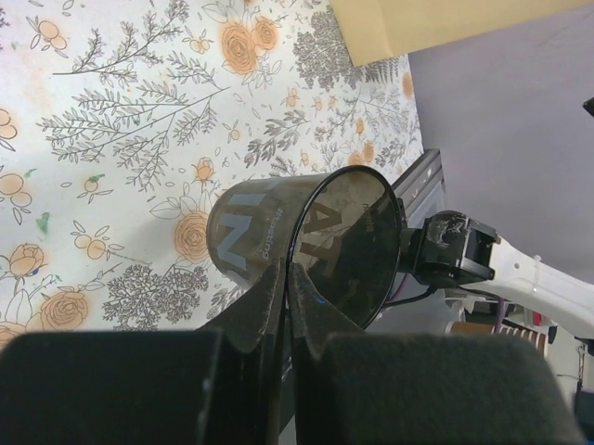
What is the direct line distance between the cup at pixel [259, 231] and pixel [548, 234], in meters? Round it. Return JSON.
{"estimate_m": 0.69}
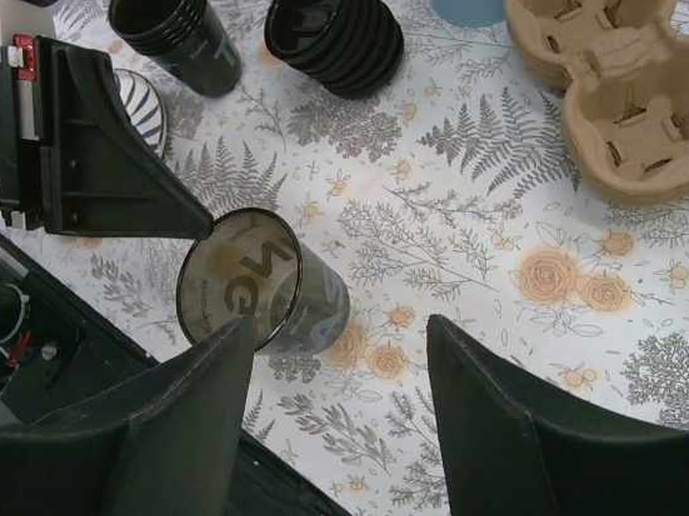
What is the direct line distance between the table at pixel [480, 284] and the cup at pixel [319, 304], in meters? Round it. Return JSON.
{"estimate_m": 0.14}
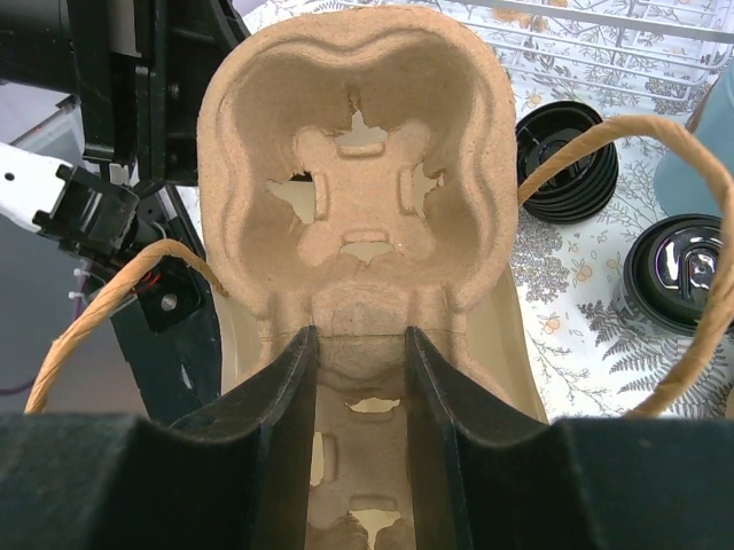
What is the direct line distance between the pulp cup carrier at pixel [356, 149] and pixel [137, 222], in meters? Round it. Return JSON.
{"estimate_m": 0.39}
